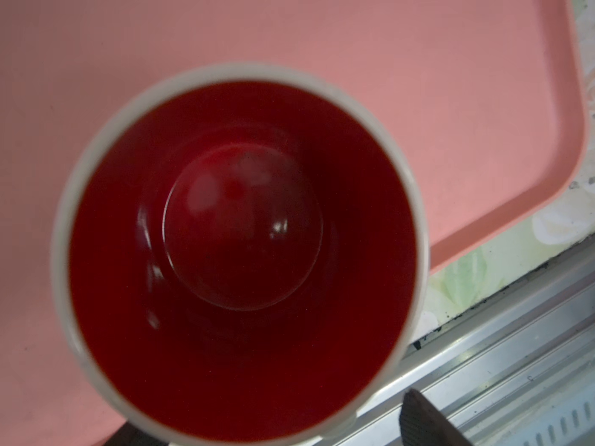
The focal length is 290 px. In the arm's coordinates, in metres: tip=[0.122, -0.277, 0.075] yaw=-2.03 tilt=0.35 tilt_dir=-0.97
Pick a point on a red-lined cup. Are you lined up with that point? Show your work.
Red-lined cup: pixel (239, 261)
Where the gripper would land: (264, 327)
Gap right in the picture ≈ -0.012 m
Gap up in the picture ≈ 0.036 m
Picture right, in the arm's axes = (cos(yaw), sin(yaw)) = (cos(-2.03), sin(-2.03)) = (-0.443, -0.896)
Picture up, in the arm's axes = (-sin(yaw), cos(yaw)) = (0.896, -0.443)
Move = gap right · picture right + gap up · picture up = -0.012 · (-0.443, -0.896) + 0.036 · (0.896, -0.443) = (0.038, -0.005) m
Goal = tip + move = (0.122, -0.277) + (0.038, -0.005) = (0.160, -0.282) m
Distance to move = √(0.038² + (-0.005)²) = 0.038 m
Lined up (within 0.02 m)? 0.038 ≥ 0.02, so no
